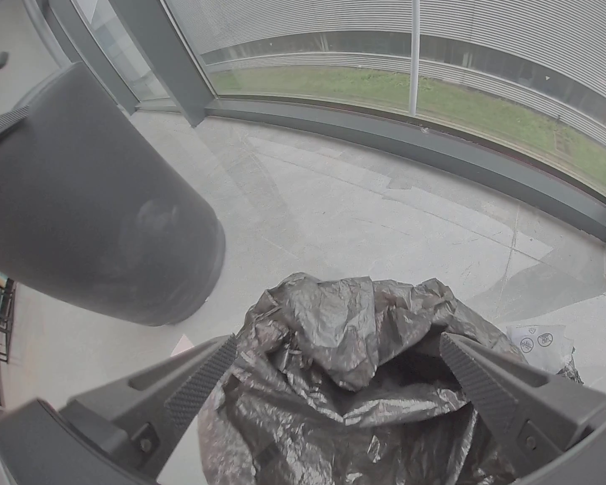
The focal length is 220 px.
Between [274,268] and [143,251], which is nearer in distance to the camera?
[143,251]

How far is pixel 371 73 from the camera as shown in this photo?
1.289 ft

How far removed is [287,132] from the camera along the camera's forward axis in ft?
2.015

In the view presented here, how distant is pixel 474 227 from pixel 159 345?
2.343ft

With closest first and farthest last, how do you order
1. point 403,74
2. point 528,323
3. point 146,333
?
1. point 528,323
2. point 403,74
3. point 146,333

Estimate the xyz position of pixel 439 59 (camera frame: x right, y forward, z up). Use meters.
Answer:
(0.244, 0.276, 0.344)

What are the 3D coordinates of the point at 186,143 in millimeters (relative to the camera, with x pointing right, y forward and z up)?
(-490, 803, 394)

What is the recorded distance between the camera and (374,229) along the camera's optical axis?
15.90 inches

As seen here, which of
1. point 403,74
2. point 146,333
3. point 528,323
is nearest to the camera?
point 528,323

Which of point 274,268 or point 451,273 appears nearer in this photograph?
point 451,273

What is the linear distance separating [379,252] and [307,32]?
52.8 cm

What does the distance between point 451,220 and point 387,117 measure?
0.299 metres

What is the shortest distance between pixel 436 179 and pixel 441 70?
228mm

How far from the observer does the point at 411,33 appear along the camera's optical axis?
265 mm

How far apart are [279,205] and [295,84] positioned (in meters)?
0.381

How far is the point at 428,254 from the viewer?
352 mm

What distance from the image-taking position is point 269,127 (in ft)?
2.161

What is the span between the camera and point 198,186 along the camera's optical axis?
0.637 m

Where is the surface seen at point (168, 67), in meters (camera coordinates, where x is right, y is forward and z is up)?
(-0.551, 0.633, 0.657)

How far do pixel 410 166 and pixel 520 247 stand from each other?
293 millimetres

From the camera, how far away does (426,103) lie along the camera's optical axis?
371 millimetres

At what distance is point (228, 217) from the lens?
530 millimetres

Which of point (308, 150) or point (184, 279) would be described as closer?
point (184, 279)
